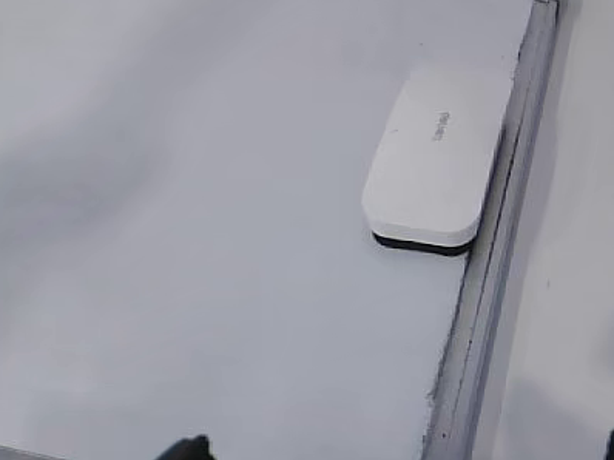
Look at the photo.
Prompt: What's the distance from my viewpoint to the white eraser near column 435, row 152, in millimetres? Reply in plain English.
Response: The distance between the lens and the white eraser near column 435, row 152 is 401 millimetres.

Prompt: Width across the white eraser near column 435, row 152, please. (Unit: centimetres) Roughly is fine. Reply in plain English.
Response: A gripper closing on the white eraser near column 435, row 152 needs an opening of about 6 centimetres.

